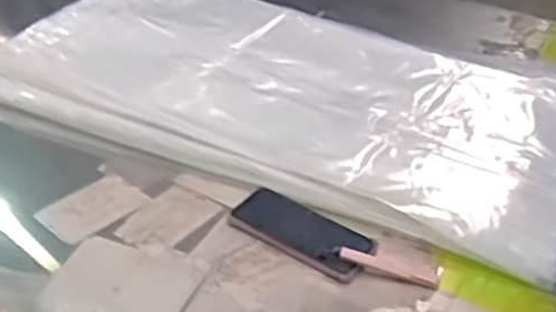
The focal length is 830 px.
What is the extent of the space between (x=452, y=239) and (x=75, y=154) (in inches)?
19.17

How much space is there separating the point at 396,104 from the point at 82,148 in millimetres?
458

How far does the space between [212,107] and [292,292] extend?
1.064ft

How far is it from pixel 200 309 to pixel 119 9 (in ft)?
2.034

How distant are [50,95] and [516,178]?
24.85 inches

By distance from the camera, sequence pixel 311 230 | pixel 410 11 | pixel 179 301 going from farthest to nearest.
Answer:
pixel 410 11 > pixel 311 230 > pixel 179 301

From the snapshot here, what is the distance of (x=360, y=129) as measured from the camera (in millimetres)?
1142

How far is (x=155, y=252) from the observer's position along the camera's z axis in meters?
0.918

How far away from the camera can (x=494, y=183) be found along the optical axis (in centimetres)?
108.2

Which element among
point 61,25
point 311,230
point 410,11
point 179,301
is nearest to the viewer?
point 179,301

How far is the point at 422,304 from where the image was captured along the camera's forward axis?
896 mm

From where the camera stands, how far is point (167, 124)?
3.559ft

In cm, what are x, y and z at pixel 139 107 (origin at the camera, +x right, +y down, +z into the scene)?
(-18.6, -6.5, 110.5)

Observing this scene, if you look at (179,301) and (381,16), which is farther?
(381,16)

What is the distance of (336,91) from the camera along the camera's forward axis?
1231 mm

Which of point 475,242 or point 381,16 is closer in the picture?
point 475,242

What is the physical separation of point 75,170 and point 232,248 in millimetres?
266

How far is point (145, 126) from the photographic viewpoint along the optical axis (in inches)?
42.65

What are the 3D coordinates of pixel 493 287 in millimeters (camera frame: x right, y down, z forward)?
(233, 143, 918)

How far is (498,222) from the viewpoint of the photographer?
102.3 cm

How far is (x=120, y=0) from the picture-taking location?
134.5 cm

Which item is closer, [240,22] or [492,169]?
[492,169]

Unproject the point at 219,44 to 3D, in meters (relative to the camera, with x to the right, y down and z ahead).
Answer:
(-0.089, -0.169, 1.256)
